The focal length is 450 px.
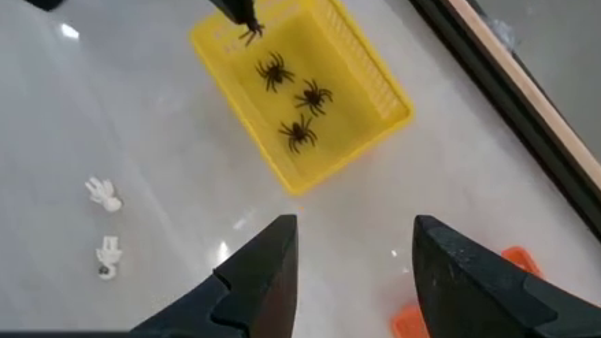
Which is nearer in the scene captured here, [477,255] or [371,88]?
[477,255]

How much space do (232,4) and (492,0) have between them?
47.77 inches

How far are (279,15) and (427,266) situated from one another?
1.065ft

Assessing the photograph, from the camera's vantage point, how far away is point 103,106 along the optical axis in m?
0.400

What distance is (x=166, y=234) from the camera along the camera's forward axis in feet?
1.254

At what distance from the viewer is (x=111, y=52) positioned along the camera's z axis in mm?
405

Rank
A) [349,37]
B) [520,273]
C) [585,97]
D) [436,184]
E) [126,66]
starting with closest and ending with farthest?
[520,273] < [349,37] < [436,184] < [126,66] < [585,97]

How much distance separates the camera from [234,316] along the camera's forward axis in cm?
6.2

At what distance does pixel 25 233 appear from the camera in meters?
0.390

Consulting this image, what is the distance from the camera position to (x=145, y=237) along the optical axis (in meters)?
0.383

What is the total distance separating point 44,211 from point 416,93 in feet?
1.106

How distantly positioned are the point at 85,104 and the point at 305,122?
0.196 metres

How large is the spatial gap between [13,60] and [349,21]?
30.5 centimetres

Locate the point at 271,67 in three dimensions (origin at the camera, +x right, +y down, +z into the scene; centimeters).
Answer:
(-2.4, -8.8, 38.9)

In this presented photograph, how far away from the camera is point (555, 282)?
0.361m

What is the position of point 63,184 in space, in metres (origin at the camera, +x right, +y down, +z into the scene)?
(-0.203, 0.013, 0.393)

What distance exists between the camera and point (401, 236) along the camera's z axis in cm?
37.2

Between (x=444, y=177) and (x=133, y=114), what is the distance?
0.275 m

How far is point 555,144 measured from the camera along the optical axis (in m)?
0.364

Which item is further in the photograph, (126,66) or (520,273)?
(126,66)

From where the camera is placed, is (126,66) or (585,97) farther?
(585,97)

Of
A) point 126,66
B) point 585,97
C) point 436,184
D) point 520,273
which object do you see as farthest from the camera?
point 585,97

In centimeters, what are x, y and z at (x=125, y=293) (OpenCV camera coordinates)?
(-14.5, 10.4, 37.8)
